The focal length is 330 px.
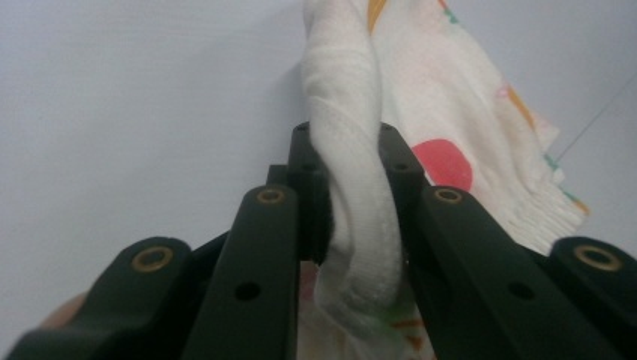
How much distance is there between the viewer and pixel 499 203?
14.4 centimetres

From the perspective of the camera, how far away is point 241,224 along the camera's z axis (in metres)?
0.071

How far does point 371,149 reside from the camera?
0.291ft

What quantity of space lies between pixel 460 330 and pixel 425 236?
21 mm

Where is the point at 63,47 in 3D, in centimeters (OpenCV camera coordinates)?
(-9.9, -5.2, 12.6)

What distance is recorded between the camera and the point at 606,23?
19.7 cm

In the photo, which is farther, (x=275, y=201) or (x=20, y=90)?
(x=20, y=90)

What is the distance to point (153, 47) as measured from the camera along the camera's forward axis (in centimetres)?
13.4

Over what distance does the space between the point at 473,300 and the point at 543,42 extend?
0.188 metres

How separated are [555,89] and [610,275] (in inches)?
6.16

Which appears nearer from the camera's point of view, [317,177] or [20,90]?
[317,177]

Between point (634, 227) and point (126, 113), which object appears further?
point (634, 227)

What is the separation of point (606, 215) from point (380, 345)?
6.25 inches

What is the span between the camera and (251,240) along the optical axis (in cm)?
6.6

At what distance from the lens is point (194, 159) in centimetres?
12.9

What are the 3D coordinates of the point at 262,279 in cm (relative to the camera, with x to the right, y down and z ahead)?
(-1.0, 1.7, 5.6)

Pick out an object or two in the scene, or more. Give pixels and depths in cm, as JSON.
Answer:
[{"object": "cloth", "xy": [464, 113], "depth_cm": 14.6}]

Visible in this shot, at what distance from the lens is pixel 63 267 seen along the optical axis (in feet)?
0.363
